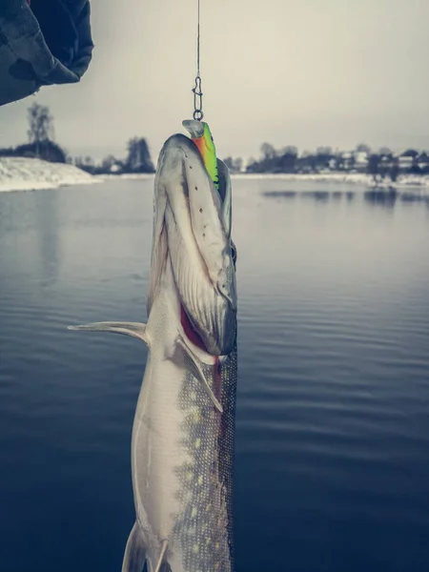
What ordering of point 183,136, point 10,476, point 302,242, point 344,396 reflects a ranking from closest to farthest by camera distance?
1. point 183,136
2. point 10,476
3. point 344,396
4. point 302,242

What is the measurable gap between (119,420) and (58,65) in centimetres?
470

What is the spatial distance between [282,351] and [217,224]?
303 inches

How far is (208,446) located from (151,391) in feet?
1.58

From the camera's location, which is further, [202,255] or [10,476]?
[10,476]

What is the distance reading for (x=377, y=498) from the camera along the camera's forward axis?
5.66 metres

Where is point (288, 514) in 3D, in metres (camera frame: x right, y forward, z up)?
(0.78, 5.38, -2.41)

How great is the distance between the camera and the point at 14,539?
497 cm

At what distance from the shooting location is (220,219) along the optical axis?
8.27ft

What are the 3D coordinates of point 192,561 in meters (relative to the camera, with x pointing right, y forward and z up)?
(-0.13, 2.97, -1.61)

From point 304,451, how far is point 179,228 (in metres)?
4.81

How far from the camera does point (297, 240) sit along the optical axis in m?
24.4

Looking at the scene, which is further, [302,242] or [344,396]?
[302,242]

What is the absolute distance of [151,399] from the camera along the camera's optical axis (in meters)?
2.73

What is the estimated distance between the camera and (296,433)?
22.5 ft

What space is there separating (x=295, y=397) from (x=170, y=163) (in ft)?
20.2

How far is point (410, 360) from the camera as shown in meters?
9.73

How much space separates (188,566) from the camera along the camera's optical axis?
2.98m

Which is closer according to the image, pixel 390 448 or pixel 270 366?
pixel 390 448

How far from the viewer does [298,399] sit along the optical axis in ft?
25.8

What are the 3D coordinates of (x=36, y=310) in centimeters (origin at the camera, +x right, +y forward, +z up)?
(-446, 1280, -61)

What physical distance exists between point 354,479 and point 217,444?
369cm

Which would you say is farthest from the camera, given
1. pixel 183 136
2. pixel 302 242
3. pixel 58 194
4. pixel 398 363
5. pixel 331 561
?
pixel 58 194
